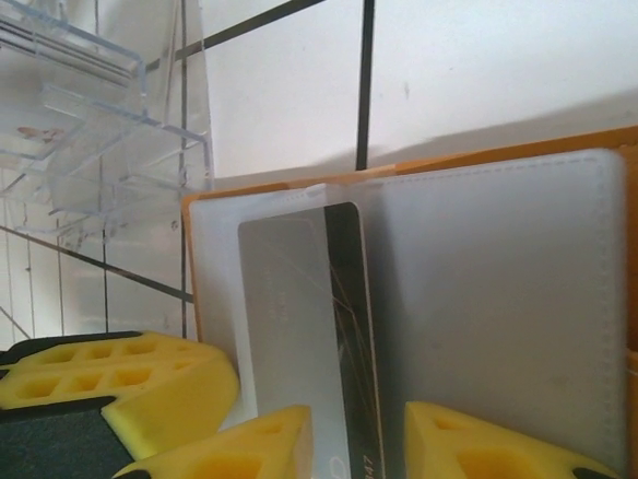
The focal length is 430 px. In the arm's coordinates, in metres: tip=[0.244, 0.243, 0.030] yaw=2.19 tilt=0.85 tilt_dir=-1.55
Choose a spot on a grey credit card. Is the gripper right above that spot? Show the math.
Grey credit card: at (302, 257)
Going straight down, the gripper lands at: (362, 424)
Error right in the picture: about -0.017 m
Error up in the picture: about 0.037 m
Picture right, in the arm's axes = (cos(yaw), sin(yaw)) = (cos(2.19), sin(2.19)) = (-0.580, 0.814)
Picture up, in the arm's axes = (-sin(yaw), cos(yaw)) = (-0.814, -0.580)
Move = error right * picture right + error up * picture up = -0.017 * (-0.580, 0.814) + 0.037 * (-0.814, -0.580) = (-0.020, -0.035) m
Goal = tip + move = (0.244, 0.243) + (-0.020, -0.035) = (0.224, 0.208) m
Distance to move = sqrt((-0.020)^2 + (-0.035)^2) = 0.040 m
Lined up (within 0.02 m)? 0.040 >= 0.02, so no
